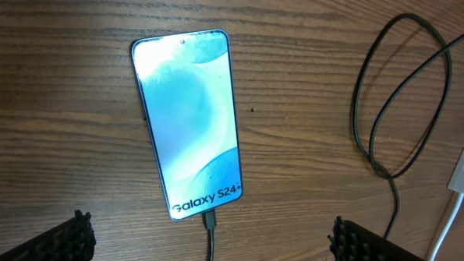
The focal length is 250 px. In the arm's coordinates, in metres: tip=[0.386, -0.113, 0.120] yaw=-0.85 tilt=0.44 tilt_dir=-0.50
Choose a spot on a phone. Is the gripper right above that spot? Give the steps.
Phone: pixel (180, 61)
Spot straight below the gripper: (152, 139)
Error right in the image ≈ 0.024 m
Error up in the image ≈ 0.060 m
Image right, in the arm's axes = (cos(yaw), sin(yaw)) = (cos(-0.85), sin(-0.85)) = (0.660, -0.751)
Image up, in the arm's axes = (-sin(yaw), cos(yaw)) = (0.751, 0.660)
Move = error right · image right + error up · image up = 0.024 · (0.660, -0.751) + 0.060 · (0.751, 0.660) = (0.061, 0.022) m
New position = tip + move = (0.386, -0.113) + (0.061, 0.022) = (0.447, -0.091) m
Distance to move = √(0.061² + 0.022²) = 0.065 m
Lined up (within 0.02 m)? 0.065 ≥ 0.02, so no
